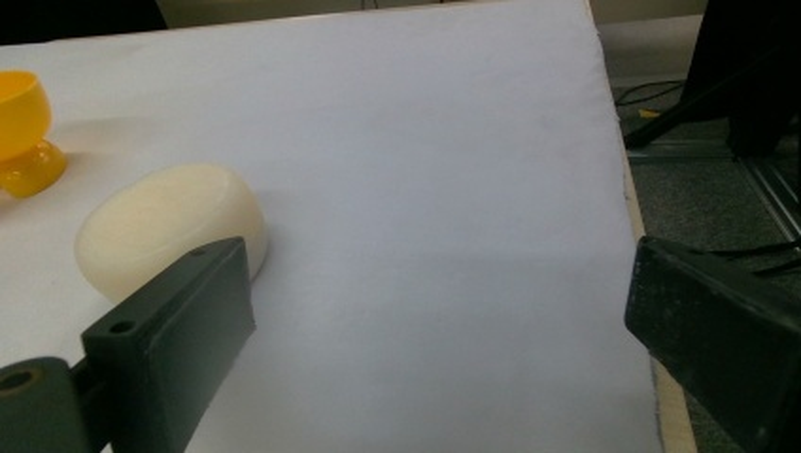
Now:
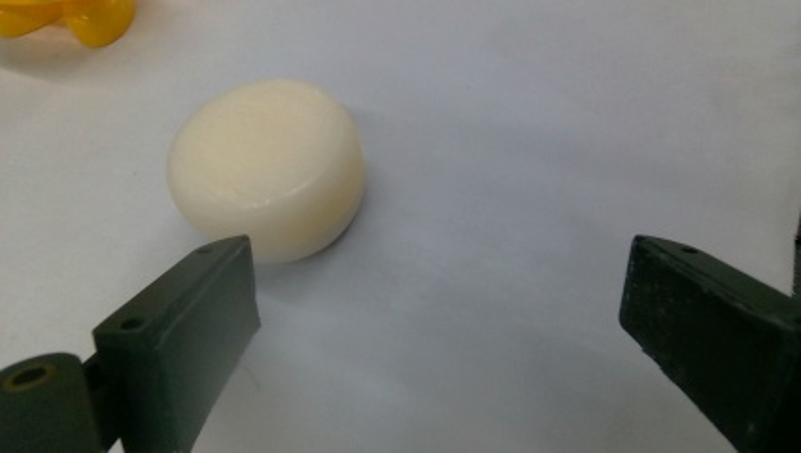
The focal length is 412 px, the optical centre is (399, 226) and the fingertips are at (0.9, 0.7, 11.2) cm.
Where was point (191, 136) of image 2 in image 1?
[100, 215]
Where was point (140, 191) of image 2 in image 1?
[56, 296]
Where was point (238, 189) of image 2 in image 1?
[137, 244]
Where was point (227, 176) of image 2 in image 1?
[129, 235]
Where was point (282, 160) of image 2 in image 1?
[179, 214]
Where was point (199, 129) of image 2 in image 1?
[108, 209]
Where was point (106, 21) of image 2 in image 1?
[39, 174]
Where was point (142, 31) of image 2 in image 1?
[72, 176]
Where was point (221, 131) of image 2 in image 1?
[128, 206]
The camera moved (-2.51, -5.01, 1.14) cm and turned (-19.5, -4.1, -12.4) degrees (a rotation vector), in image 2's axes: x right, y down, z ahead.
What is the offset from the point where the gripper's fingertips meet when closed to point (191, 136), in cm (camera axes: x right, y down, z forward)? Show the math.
Match in image 1: (100, 215)
Lens distortion: small
With the camera's turn undone = (100, 215) rotated by (19.5, 4.1, 12.4) degrees = (142, 6)
Disparity in y = 6 − 136 = -130 px
Pixels from centre = 6 − 226 = -220 px
Depth = (focal length × move down − pixels from centre × move ahead) / disparity = (412 × (-5.01) − (-220) × 1.14) / (-130) = (-2064.12 − (-250.8)) / (-130) = -1813.32 / (-130) = 13.9 cm
Right of the camera = (x − centre x) × depth / focal length = (191 − 399) × 13.9 / 412 = -7.0 cm
Down from the camera = (y − centre y) × depth / focal length = (136 − 226) × 13.9 / 412 = -3.0 cm
Offset = (right, down, depth) − fingertips = (-7.0, -3.0, 13.9) − (0.9, 0.7, 11.2) = (-7.9, -3.7, 2.7) cm
Would closing now pinch that exact spot? no
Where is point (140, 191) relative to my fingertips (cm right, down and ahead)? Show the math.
Match in image 1: (56, 296)
Lens distortion: small
With the camera's turn undone = (56, 296) rotated by (19.5, 4.1, 12.4) degrees = (102, 85)
Disparity in y = 85 − 191 = -106 px
Pixels from centre = 85 − 226 = -141 px
Depth = (focal length × move down − pixels from centre × move ahead) / disparity = (412 × (-5.01) − (-141) × 1.14) / (-106) = (-2064.12 − (-160.74)) / (-106) = -1903.38 / (-106) = 18.0 cm
Right of the camera = (x − centre x) × depth / focal length = (140 − 399) × 18.0 / 412 = -11.3 cm
Down from the camera = (y − centre y) × depth / focal length = (191 − 226) × 18.0 / 412 = -1.5 cm
Offset = (right, down, depth) − fingertips = (-11.3, -1.5, 18.0) − (0.9, 0.7, 11.2) = (-12.2, -2.2, 6.8) cm
Would closing now pinch that exact spot? no
